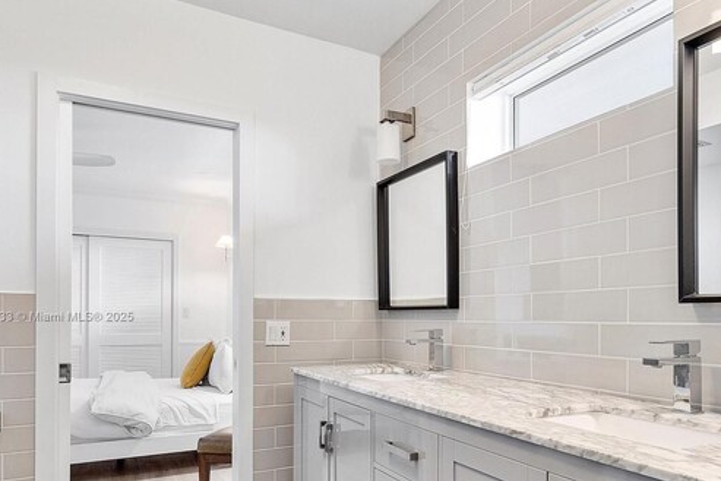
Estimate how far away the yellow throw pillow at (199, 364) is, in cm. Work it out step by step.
Opposite edges: (211, 340), (187, 389)
Real span ≈ 44.9 cm
Apparent span = √((211 − 187)² + (389 − 340)²) = 55 px
Focal length ≈ 570 px
Distance from the camera = focal length × real span ÷ apparent span = 570 × 44.9 ÷ 55 = 465.3 cm
